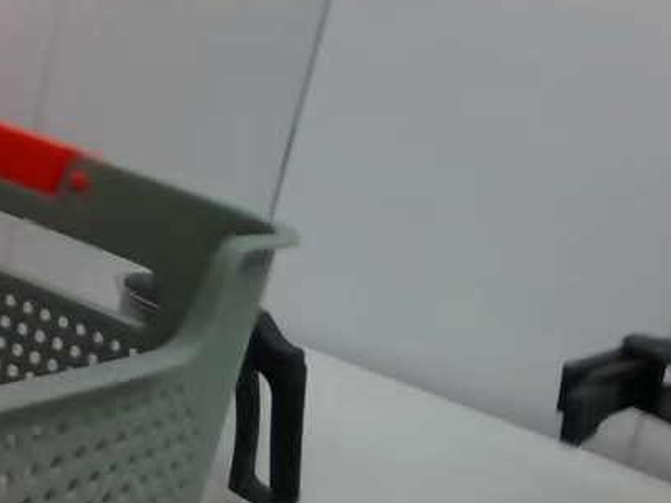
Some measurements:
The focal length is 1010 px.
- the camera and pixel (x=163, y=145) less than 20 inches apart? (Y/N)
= N.
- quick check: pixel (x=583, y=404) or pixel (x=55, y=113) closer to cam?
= pixel (x=583, y=404)
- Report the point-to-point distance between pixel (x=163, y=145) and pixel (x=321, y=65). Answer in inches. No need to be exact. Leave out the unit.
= 10
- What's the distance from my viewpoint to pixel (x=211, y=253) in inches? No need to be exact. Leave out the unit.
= 16
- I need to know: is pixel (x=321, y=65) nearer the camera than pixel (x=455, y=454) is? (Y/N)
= N.
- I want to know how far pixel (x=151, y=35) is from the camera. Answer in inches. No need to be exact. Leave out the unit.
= 28
